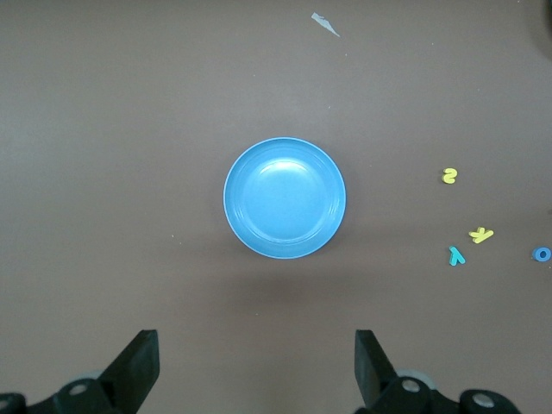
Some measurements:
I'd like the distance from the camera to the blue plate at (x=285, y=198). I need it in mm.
Estimated at 560 mm.
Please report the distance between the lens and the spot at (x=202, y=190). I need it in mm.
Approximately 572 mm.
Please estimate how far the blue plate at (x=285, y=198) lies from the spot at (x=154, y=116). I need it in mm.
It's about 259 mm.
